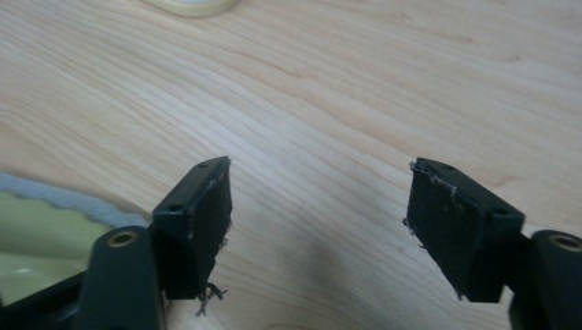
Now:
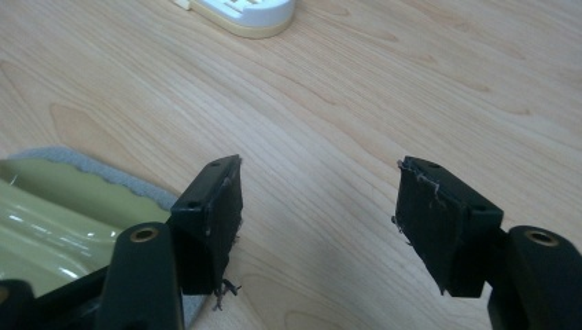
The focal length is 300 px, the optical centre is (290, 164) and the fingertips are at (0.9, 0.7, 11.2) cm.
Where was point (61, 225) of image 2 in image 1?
out of view
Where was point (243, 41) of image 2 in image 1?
[189, 22]
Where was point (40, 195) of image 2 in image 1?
out of view
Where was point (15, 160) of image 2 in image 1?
out of view
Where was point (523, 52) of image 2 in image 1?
out of view
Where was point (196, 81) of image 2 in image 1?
[138, 71]
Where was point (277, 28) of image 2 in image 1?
[227, 2]
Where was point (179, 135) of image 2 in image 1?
[120, 134]
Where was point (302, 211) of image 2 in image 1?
[274, 201]
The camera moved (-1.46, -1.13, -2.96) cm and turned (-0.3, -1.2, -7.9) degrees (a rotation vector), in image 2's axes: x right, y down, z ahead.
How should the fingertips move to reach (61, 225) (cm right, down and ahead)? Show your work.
In image 1: out of view, so can't triangulate
Depth by eye ≈ 13.5 cm
Right of the camera = (x − centre x) × depth ÷ focal length = (61 − 290) × 13.5 ÷ 300 = -10.3 cm
Down from the camera = (y − centre y) × depth ÷ focal length = (225 − 164) × 13.5 ÷ 300 = 2.7 cm
Offset = (right, down, depth) − fingertips = (-10.3, 2.7, 13.5) − (0.9, 0.7, 11.2) = (-11.2, 2.0, 2.3) cm
Between the fingers? no
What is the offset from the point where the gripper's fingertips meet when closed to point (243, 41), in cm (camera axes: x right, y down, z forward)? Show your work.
In image 1: (189, 22)
Lens distortion: small
Corrected for the turn = (189, 22) rotated by (0.3, 1.2, 7.9) degrees = (216, 9)
Disparity in y = 9 − 41 = -32 px
Pixels from centre = 9 − 164 = -155 px
Depth = (focal length × move down − pixels from centre × move ahead) ÷ disparity = (300 × (-1.13) − (-155) × (-2.96)) ÷ (-32) = (-339 − 458.8) ÷ (-32) = -797.8 ÷ (-32) = 24.9 cm
Right of the camera = (x − centre x) × depth ÷ focal length = (243 − 290) × 24.9 ÷ 300 = -3.9 cm
Down from the camera = (y − centre y) × depth ÷ focal length = (41 − 164) × 24.9 ÷ 300 = -10.2 cm
Offset = (right, down, depth) − fingertips = (-3.9, -10.2, 24.9) − (0.9, 0.7, 11.2) = (-4.8, -10.9, 13.7) cm
Between the fingers? no
